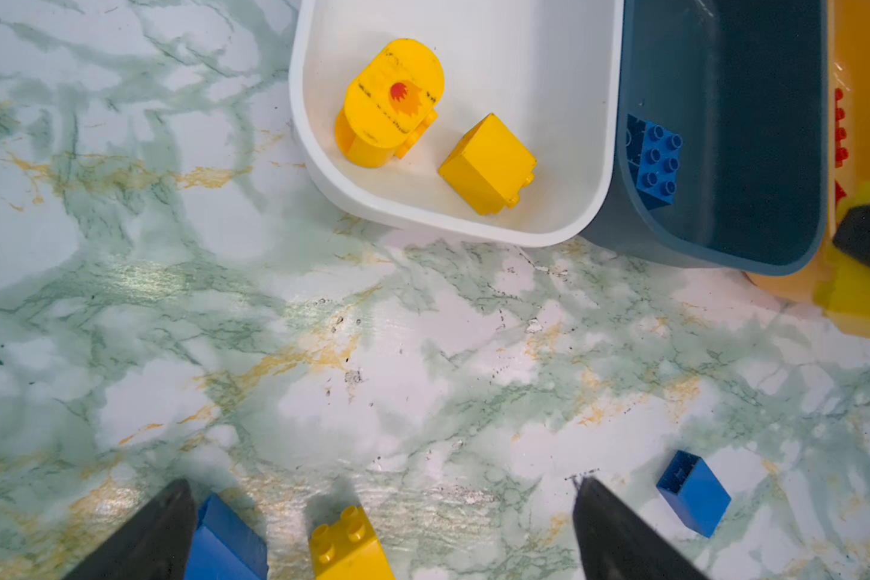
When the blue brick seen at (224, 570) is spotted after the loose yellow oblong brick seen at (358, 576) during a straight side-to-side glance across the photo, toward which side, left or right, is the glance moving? left
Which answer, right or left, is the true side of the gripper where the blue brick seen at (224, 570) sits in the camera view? left
